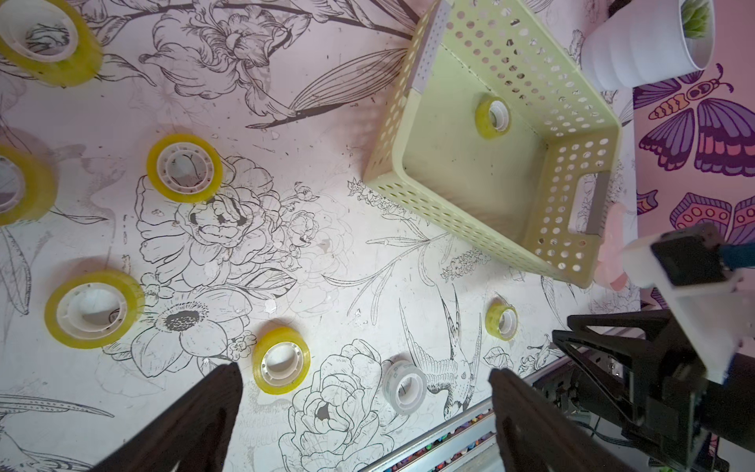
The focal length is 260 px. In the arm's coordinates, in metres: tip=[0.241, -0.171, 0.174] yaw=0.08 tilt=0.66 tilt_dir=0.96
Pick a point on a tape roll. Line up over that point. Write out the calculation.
Tape roll: at (92, 308)
Where the gripper would land: (288, 294)
Gap right in the image ≈ -0.135 m
Gap up in the image ≈ 0.002 m
Image right, in the arm's axes = (cos(yaw), sin(yaw)) = (cos(0.08), sin(0.08)) = (0.997, 0.080)
Image up, in the arm's axes = (-sin(yaw), cos(yaw)) = (-0.080, 0.997)
Move = gap right · image right + gap up · image up = -0.135 · (0.997, 0.080) + 0.002 · (-0.080, 0.997) = (-0.135, -0.009) m
Target = tip + move = (0.241, -0.171) + (-0.135, -0.009) = (0.106, -0.180) m
Distance to move = √((-0.135)² + (-0.009)²) = 0.135 m
Lined up before the move (within 0.02 m)? 0.135 ≥ 0.02, so no
